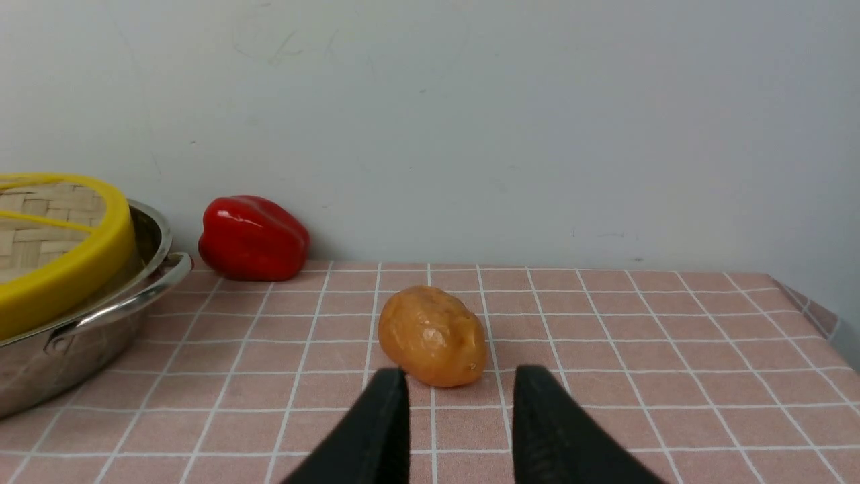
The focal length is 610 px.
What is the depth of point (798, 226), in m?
0.565
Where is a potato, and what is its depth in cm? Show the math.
Pixel: (433, 335)
Edges: (388, 299), (481, 376)
Size in the image = sqrt((481 - 388)**2 + (376 - 299)**2) = 121 px
Actual size ~ 8.3 cm
Depth = focal length * actual size / size in the image = 610 * 8.3 / 121 = 41.8 cm
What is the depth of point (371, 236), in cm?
58.1
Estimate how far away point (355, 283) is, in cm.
54.0
